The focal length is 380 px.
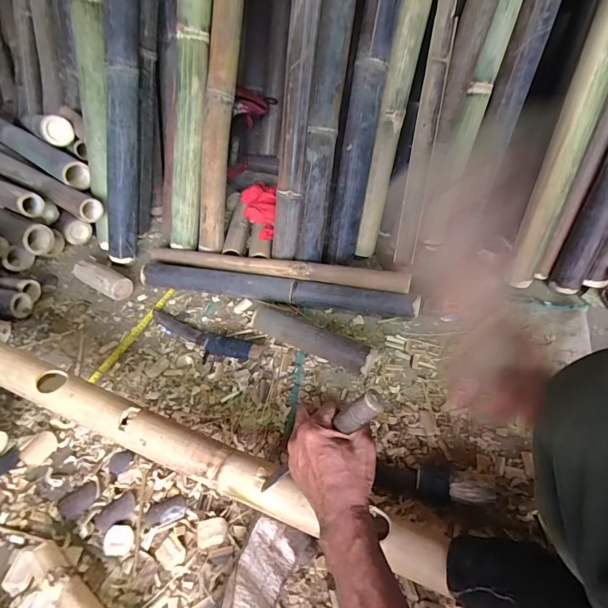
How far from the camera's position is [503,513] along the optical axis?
565 millimetres

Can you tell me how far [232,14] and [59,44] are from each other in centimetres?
68.3

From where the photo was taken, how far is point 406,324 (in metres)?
0.823

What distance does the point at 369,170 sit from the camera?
0.858 m

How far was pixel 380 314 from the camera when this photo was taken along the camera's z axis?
2.727ft

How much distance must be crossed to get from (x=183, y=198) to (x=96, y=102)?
27.8cm

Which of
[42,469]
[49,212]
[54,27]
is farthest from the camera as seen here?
[54,27]

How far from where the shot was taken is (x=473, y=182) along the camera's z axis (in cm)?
98.0

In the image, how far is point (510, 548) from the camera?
463 millimetres

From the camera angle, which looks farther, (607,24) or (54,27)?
(54,27)

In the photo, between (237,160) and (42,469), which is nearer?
(42,469)

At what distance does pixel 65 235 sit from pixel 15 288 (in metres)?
0.216

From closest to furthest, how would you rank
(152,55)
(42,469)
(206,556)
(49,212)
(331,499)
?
(331,499) < (206,556) < (42,469) < (152,55) < (49,212)

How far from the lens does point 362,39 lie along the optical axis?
734 mm

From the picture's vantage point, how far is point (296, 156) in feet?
2.703

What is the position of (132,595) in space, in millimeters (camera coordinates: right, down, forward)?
(-235, 400, 518)

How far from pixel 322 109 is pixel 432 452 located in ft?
2.277

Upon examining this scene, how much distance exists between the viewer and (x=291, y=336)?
76.0cm

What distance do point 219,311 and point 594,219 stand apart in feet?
2.714

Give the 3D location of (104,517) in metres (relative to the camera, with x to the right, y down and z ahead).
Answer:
(-0.310, 0.331, 0.585)

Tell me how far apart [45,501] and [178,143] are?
77.4 cm

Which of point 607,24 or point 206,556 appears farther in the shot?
point 607,24

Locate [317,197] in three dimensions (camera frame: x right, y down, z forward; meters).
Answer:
(0.031, -0.237, 0.835)
